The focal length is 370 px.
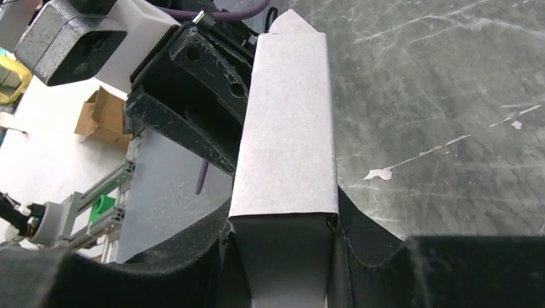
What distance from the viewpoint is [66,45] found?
0.629ft

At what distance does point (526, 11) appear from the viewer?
308 millimetres

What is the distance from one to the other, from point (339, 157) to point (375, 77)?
0.105 meters

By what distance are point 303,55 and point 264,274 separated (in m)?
0.070

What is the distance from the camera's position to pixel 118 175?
0.904 meters

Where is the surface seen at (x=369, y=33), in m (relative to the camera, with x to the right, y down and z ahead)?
(0.125, -0.156, 0.458)

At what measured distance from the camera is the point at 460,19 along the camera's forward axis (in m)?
0.360

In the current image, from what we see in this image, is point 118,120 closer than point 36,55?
No

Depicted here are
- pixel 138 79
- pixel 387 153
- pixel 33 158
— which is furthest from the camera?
pixel 33 158

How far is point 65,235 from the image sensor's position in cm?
98.5

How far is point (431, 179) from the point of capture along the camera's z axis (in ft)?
1.060

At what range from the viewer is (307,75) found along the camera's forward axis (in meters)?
0.113

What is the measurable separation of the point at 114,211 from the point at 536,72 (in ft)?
2.684

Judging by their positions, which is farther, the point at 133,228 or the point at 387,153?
the point at 133,228

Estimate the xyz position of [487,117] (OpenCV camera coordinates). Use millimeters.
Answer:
(188, -32, 303)

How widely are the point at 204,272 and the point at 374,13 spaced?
47.1 centimetres

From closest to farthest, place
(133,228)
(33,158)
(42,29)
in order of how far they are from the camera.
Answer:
(42,29)
(133,228)
(33,158)

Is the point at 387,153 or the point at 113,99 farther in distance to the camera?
the point at 113,99

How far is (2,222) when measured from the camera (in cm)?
106.5

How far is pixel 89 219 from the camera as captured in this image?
0.957 m

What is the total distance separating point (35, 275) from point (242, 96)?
19.9 cm

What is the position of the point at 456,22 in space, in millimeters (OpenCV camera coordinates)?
(193, -138, 361)

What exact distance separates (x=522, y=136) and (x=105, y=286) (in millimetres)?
323
